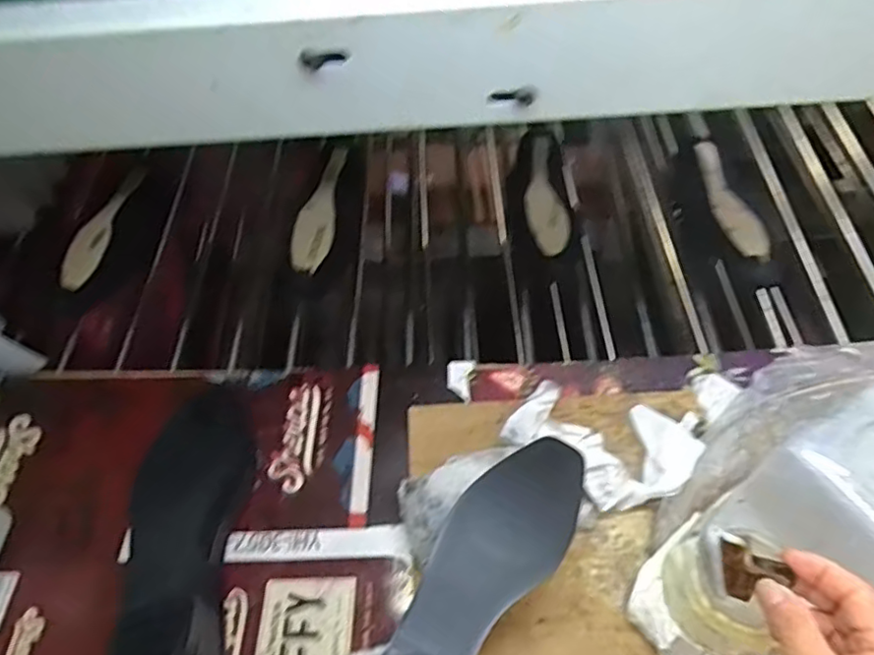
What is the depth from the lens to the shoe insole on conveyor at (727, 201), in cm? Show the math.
Edge pixels: (693, 146), (763, 261)
Actual size across the view ~ 14.9 cm
Size in the image = sqrt((763 - 693)**2 + (261 - 146)**2) = 135 px
Focal length ~ 620 px
Depth = focal length * actual size / size in the image = 620 * 14.9 / 135 = 68.4 cm
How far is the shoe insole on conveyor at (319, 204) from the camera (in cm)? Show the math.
Edge pixels: (334, 147), (306, 273)
Actual size across the view ~ 15.0 cm
Size in the image = sqrt((334 - 306)**2 + (273 - 147)**2) = 129 px
Depth = focal length * actual size / size in the image = 620 * 15.0 / 129 = 72.1 cm
